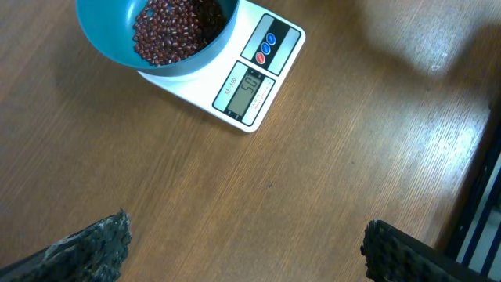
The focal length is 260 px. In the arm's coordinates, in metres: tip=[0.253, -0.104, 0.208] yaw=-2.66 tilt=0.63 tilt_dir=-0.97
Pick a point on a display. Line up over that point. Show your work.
Display: at (249, 85)
Where the gripper would land: (265, 199)
Gap right in the picture ≈ -0.019 m
Gap up in the picture ≈ 0.140 m
Picture right, in the arm's axes = (cos(yaw), sin(yaw)) = (cos(-2.66), sin(-2.66)) = (-0.886, -0.463)
Picture up, in the arm's axes = (-sin(yaw), cos(yaw)) = (0.463, -0.886)
Move = gap right * picture right + gap up * picture up = -0.019 * (-0.886, -0.463) + 0.140 * (0.463, -0.886) = (0.082, -0.115) m
Goal = tip + move = (0.253, -0.104) + (0.082, -0.115) = (0.335, -0.219) m
Length of the move = sqrt(0.082^2 + (-0.115)^2) = 0.141 m
Already lined up (within 0.02 m)? 0.141 >= 0.02, so no
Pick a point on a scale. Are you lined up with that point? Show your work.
Scale: at (232, 88)
Where the gripper would land: (265, 199)
Gap right in the picture ≈ -0.041 m
Gap up in the picture ≈ 0.135 m
Picture right, in the arm's axes = (cos(yaw), sin(yaw)) = (cos(-2.66), sin(-2.66)) = (-0.886, -0.463)
Picture up, in the arm's axes = (-sin(yaw), cos(yaw)) = (0.463, -0.886)
Move = gap right * picture right + gap up * picture up = -0.041 * (-0.886, -0.463) + 0.135 * (0.463, -0.886) = (0.099, -0.101) m
Goal = tip + move = (0.253, -0.104) + (0.099, -0.101) = (0.352, -0.205) m
Length of the move = sqrt(0.099^2 + (-0.101)^2) = 0.141 m
Lined up (within 0.02 m)? 0.141 >= 0.02, so no
